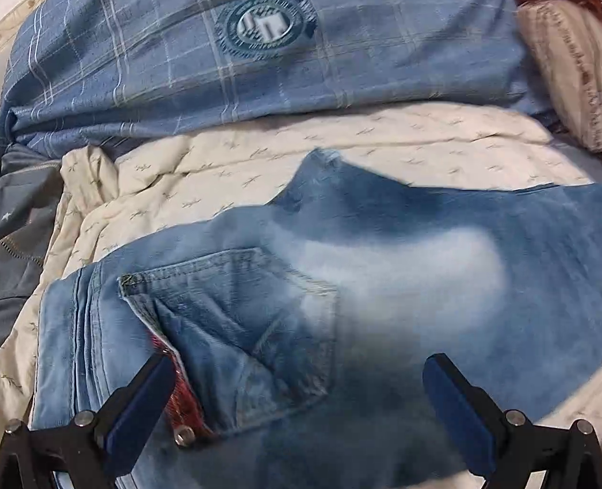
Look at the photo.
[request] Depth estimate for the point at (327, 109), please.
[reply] ~15.4 in
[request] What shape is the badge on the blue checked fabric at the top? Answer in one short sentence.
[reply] The badge is round.
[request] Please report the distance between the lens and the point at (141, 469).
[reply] ~3.5 in
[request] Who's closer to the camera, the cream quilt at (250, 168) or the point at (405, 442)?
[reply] The point at (405, 442)
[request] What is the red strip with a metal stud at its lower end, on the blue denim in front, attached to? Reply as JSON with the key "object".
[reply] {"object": "pocket"}
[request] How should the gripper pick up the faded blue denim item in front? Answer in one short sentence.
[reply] Pinch a raised fold of the denim and lift slowly, so that the cream fabric underneath isn't caught too.
